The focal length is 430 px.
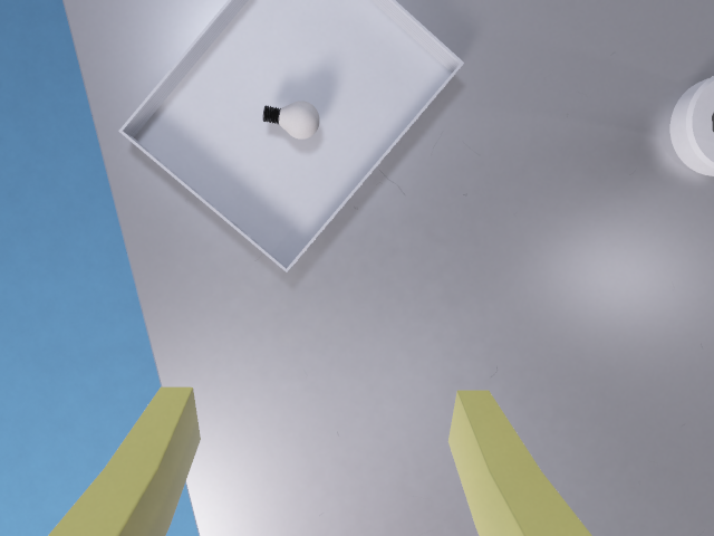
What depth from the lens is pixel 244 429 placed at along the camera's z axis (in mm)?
388

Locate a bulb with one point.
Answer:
(295,118)

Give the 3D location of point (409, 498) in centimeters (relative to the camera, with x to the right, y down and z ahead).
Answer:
(4.9, 21.7, 40.6)

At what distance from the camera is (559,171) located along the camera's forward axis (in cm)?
40.5

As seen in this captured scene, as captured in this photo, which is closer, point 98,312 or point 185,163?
point 185,163

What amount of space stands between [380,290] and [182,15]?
300 mm

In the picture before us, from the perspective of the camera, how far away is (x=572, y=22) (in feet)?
1.312

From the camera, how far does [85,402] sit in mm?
1059

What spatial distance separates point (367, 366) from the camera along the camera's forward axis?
0.396 metres

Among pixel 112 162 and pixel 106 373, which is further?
pixel 106 373

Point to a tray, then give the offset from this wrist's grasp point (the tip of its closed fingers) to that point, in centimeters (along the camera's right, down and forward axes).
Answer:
[278,66], offset (-6.3, -20.8, 28.7)

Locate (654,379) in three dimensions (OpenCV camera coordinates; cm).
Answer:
(28.1, 10.6, 42.3)

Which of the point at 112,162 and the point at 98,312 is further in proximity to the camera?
the point at 98,312

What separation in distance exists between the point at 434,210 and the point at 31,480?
4.181ft

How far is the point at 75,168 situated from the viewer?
1.031 metres

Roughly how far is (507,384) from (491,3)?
348 mm

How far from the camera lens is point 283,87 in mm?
375

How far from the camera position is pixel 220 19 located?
1.155 ft

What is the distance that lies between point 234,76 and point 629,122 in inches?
14.25
